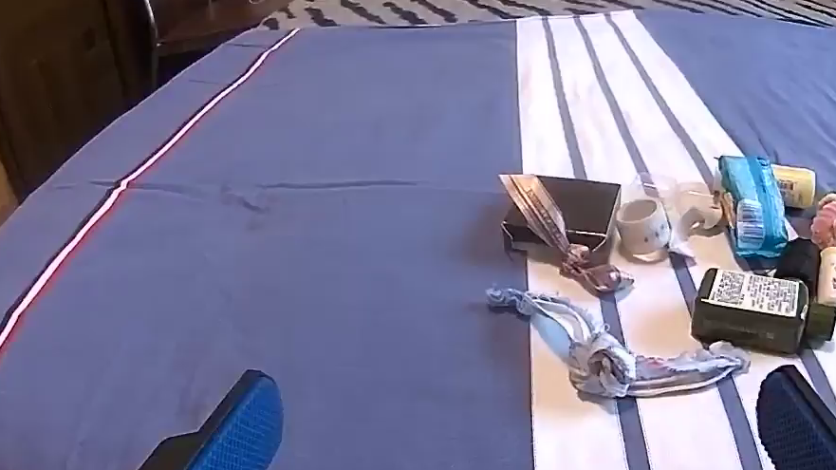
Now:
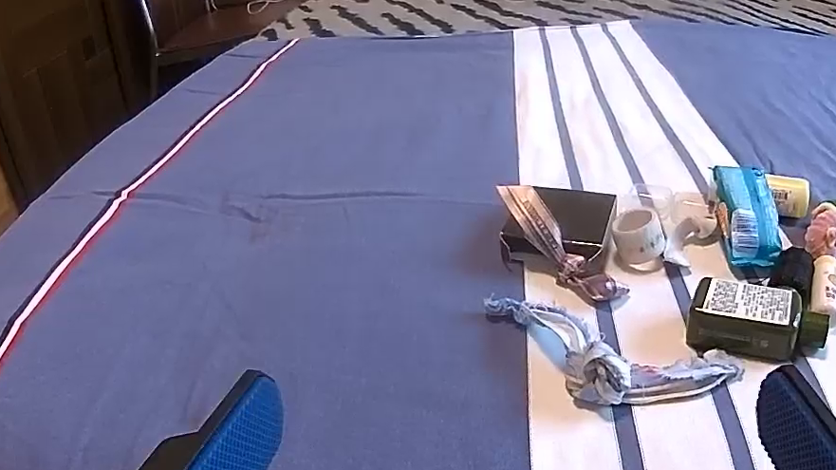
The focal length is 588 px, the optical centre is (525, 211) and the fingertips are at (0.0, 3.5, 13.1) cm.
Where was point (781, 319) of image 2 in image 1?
[788, 311]
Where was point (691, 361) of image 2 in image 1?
[696, 353]
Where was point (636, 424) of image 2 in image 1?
[641, 417]
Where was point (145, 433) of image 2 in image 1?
[144, 429]
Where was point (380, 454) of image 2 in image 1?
[385, 446]
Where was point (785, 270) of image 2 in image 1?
[791, 261]
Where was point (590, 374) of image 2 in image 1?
[594, 366]
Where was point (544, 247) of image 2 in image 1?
[547, 236]
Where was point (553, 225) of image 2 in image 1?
[557, 214]
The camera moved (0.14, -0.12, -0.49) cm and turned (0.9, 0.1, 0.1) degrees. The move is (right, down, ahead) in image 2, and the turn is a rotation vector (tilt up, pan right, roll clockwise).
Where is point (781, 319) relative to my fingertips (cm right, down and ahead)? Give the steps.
Match in image 1: (788, 311)
Lens distortion: too large to triangulate
Depth by eye ≈ 29.7 cm
Right of the camera ≈ 14.1 cm
Down from the camera ≈ 5.9 cm
Offset = (right, down, depth) - fingertips = (14.1, 5.9, 29.7) - (0.0, 3.5, 13.1) = (14.1, 2.4, 16.6) cm
Would the fingertips close on that exact spot? no
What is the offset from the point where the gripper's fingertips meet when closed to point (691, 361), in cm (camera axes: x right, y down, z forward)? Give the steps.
Match in image 1: (696, 353)
Lens distortion: small
With the camera's turn undone = (696, 353) rotated by (-0.9, -0.1, -0.1) degrees = (696, 362)
Parallax in x = 696 - 691 = 5 px, too small to triangulate
Depth by eye ≈ 30.6 cm
Right of the camera ≈ 9.1 cm
Down from the camera ≈ 8.2 cm
Offset = (right, down, depth) - fingertips = (9.1, 8.2, 30.6) - (0.0, 3.5, 13.1) = (9.1, 4.7, 17.5) cm
Would the fingertips close on that exact spot? no
